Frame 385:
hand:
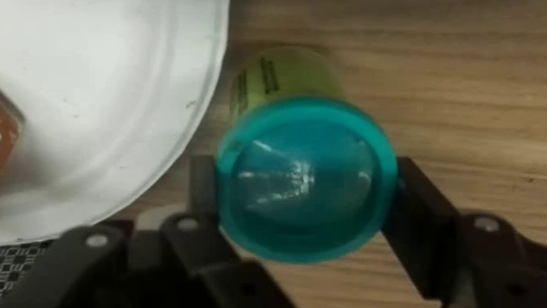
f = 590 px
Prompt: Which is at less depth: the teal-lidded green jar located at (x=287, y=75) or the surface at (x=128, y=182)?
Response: teal-lidded green jar located at (x=287, y=75)

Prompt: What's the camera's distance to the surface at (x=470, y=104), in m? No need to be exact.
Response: 0.23

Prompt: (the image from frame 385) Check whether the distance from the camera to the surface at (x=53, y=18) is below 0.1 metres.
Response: No.

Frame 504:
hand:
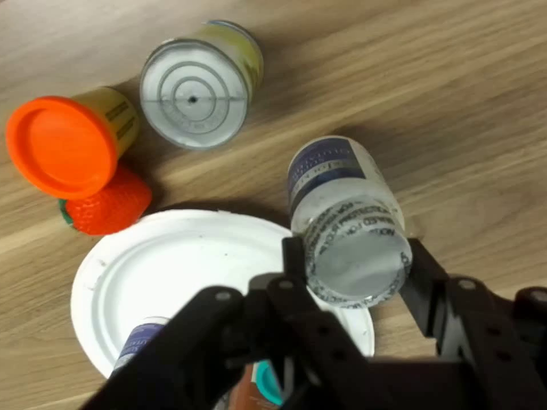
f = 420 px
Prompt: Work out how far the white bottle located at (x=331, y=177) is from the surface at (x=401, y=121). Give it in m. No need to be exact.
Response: 0.08

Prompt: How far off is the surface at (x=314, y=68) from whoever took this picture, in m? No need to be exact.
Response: 0.22

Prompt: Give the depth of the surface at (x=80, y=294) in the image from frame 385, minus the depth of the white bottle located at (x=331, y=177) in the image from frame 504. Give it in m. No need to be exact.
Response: -0.08

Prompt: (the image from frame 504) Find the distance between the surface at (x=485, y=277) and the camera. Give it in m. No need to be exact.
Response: 0.28

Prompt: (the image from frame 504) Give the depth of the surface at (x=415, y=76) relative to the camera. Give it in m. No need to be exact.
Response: 0.22

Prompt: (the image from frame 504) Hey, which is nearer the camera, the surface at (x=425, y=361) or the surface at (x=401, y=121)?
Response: surface at (x=425, y=361)

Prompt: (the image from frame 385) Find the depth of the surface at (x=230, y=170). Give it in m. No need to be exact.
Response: 0.16

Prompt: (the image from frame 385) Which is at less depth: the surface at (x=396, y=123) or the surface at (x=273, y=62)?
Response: surface at (x=273, y=62)

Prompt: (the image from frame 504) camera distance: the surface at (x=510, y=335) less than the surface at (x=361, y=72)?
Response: Yes.

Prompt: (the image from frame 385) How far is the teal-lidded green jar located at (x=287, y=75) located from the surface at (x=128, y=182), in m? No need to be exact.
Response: 0.08

